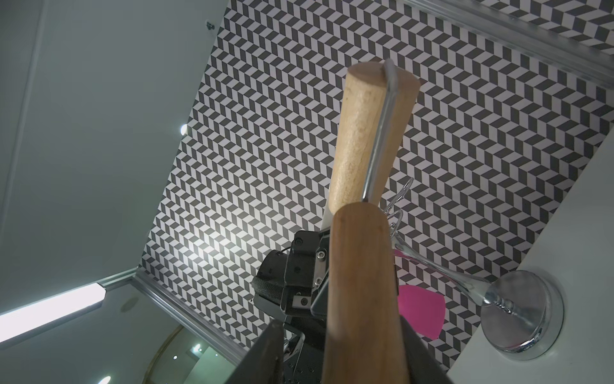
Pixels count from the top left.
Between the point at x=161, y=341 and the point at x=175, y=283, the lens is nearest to the point at x=175, y=283.
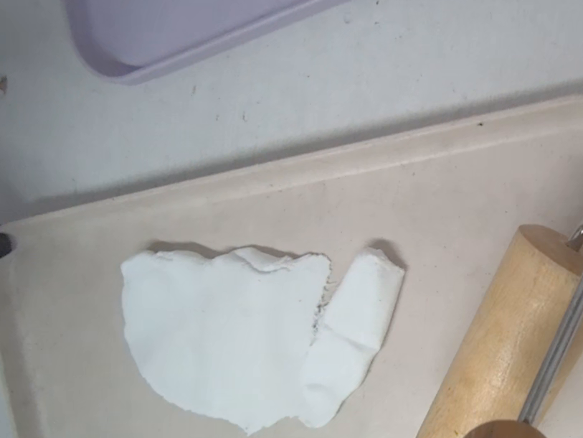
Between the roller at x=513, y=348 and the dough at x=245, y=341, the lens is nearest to the roller.
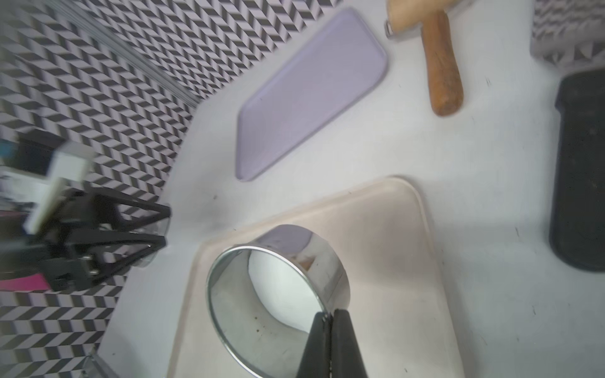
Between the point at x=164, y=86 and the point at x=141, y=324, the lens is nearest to the point at x=141, y=324.
